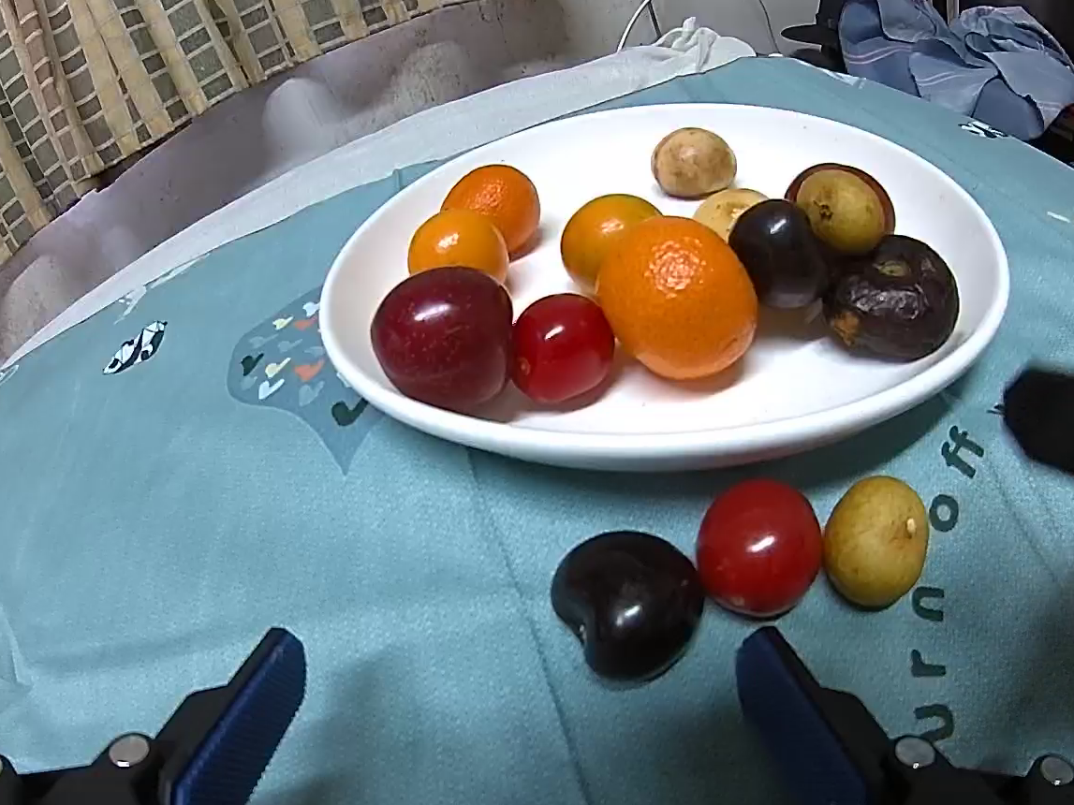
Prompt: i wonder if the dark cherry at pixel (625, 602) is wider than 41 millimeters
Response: No.

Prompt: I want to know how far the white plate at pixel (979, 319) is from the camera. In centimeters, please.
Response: 11.6 centimeters, roughly.

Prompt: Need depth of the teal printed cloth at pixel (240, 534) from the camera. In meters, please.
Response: It's roughly 0.173 meters from the lens.

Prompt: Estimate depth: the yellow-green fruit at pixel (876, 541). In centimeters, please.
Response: Looks like 10.3 centimeters.

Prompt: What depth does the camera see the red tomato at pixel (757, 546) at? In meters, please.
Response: Estimated at 0.108 meters.

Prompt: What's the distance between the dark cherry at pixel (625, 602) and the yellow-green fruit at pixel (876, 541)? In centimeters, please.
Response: They're about 5.5 centimeters apart.

